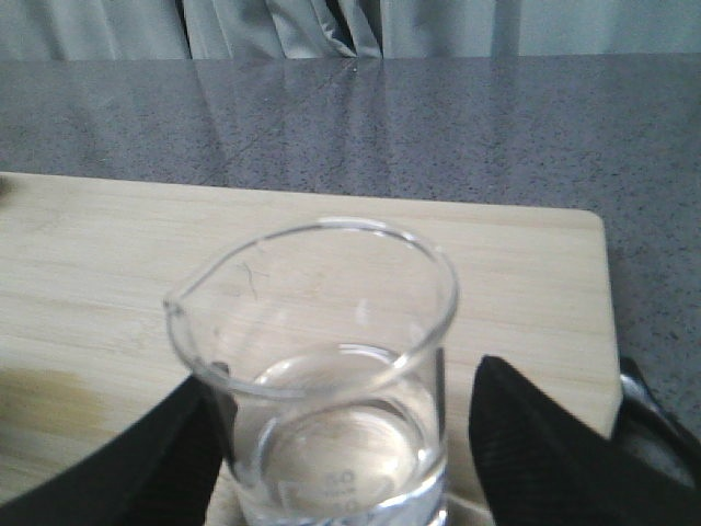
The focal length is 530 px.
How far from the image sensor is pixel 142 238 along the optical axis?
0.770ft

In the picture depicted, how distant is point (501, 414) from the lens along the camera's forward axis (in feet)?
0.321

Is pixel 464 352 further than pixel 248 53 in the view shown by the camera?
No

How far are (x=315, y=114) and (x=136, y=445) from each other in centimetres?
36.0

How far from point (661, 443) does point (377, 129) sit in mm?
276

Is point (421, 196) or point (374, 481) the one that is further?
point (421, 196)

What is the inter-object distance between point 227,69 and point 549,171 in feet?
1.261

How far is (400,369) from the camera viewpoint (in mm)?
140

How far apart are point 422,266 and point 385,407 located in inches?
2.98

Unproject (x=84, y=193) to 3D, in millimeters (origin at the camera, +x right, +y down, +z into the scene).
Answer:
(-140, -30, 281)

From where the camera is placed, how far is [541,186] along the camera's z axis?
11.04 inches

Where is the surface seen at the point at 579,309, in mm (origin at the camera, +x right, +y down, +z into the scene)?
(70, 18, 168)

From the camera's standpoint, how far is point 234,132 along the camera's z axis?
1.300 feet

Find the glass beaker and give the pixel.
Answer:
(330, 363)

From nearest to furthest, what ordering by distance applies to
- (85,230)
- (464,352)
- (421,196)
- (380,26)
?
(464,352), (85,230), (421,196), (380,26)

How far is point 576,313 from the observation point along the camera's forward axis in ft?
0.547

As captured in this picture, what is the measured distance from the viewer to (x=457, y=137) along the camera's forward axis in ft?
1.144

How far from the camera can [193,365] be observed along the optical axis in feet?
0.359
